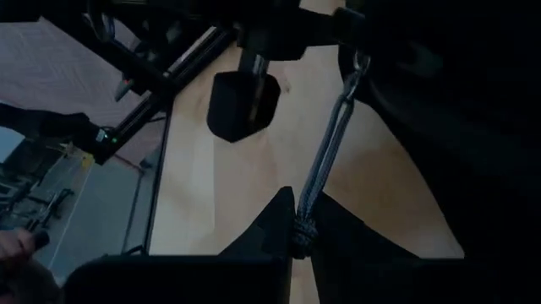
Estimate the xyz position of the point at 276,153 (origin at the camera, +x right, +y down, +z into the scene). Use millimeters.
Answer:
(4, 0, 278)

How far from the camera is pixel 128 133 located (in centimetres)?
65.3

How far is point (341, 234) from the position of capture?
0.07 metres

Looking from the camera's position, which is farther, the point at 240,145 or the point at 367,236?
the point at 240,145

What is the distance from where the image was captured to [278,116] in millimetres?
306

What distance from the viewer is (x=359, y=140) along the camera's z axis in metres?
0.22

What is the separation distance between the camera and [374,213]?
0.18 m

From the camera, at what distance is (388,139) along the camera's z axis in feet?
0.68

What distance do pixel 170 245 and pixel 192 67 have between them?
0.36 meters

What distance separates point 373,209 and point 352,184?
2.6 cm

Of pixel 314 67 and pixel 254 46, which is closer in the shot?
pixel 254 46

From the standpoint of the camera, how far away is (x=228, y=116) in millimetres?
172

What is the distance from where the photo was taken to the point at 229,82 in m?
0.17

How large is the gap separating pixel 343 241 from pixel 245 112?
0.390 ft

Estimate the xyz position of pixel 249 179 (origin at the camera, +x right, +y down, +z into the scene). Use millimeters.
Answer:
(-23, 27, 285)

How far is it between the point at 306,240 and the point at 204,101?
412mm

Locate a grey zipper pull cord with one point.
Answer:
(329, 144)

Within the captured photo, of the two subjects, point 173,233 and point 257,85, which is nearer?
point 257,85
